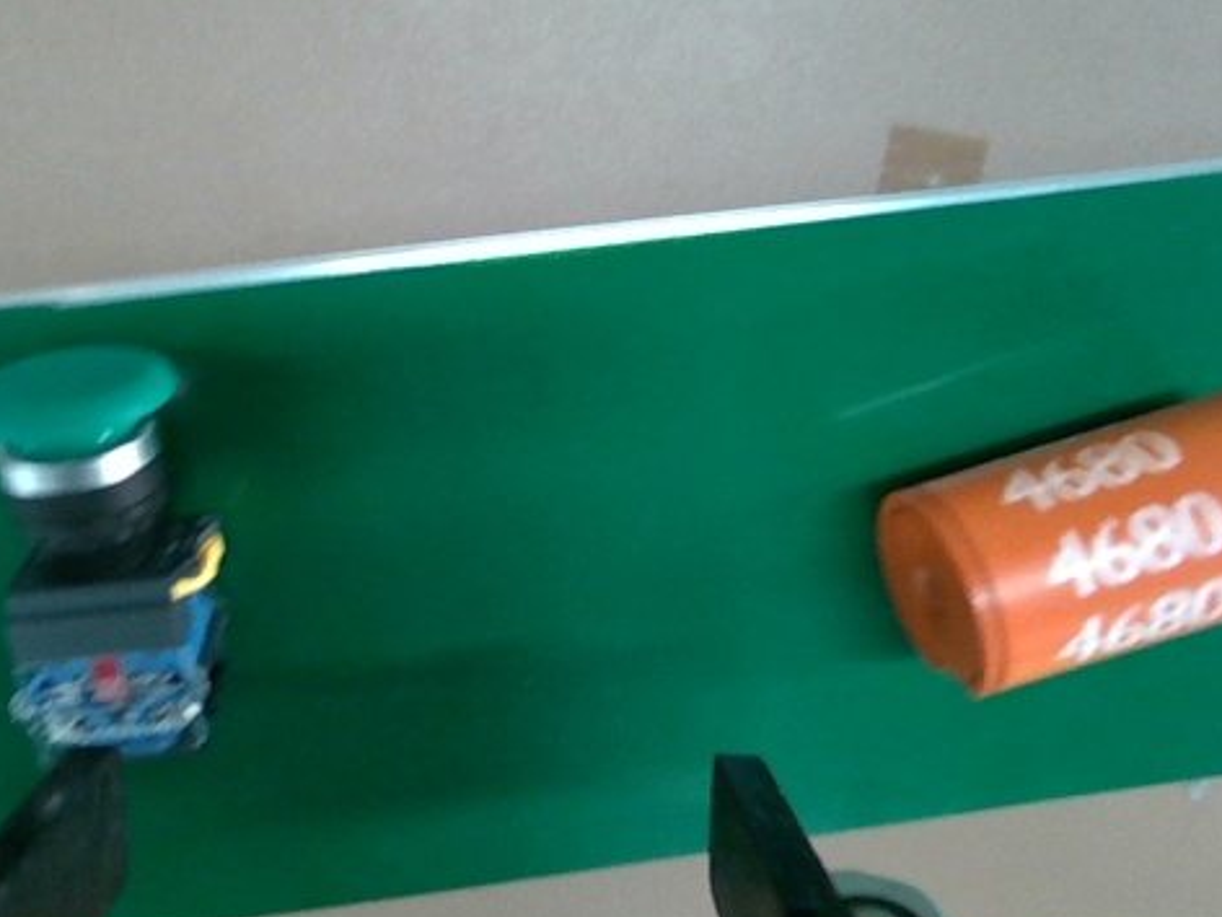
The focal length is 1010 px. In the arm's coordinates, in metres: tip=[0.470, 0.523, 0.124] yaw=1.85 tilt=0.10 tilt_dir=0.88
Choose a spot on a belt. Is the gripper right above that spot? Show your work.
Belt: pixel (513, 464)
Going straight down, the gripper lands at: (426, 633)
Offset right in the image ≈ 0.019 m
Offset up in the image ≈ 0.038 m
Image right, in the arm's axes = (cos(yaw), sin(yaw)) = (cos(1.85), sin(1.85)) = (-0.276, 0.961)
Image up, in the arm's axes = (-sin(yaw), cos(yaw)) = (-0.961, -0.276)
Move = offset right × image right + offset up × image up = 0.019 × (-0.276, 0.961) + 0.038 × (-0.961, -0.276) = (-0.042, 0.008) m
New position = tip + move = (0.470, 0.523) + (-0.042, 0.008) = (0.428, 0.531) m
Length of the move = √((-0.042)² + 0.008²) = 0.043 m
Lined up (within 0.02 m)? 0.043 ≥ 0.02, so no
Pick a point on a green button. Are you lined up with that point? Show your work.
Green button: pixel (99, 568)
Going straight down, the gripper lands at: (426, 633)
Offset right in the image ≈ -0.064 m
Offset up in the image ≈ 0.025 m
Image right, in the arm's axes = (cos(yaw), sin(yaw)) = (cos(1.85), sin(1.85)) = (-0.276, 0.961)
Image up, in the arm's axes = (-sin(yaw), cos(yaw)) = (-0.961, -0.276)
Move = offset right × image right + offset up × image up = -0.064 × (-0.276, 0.961) + 0.025 × (-0.961, -0.276) = (-0.006, -0.068) m
New position = tip + move = (0.470, 0.523) + (-0.006, -0.068) = (0.464, 0.455) m
Length of the move = √((-0.006)² + (-0.068)²) = 0.068 m
Lined up (within 0.02 m)? 0.068 ≥ 0.02, so no
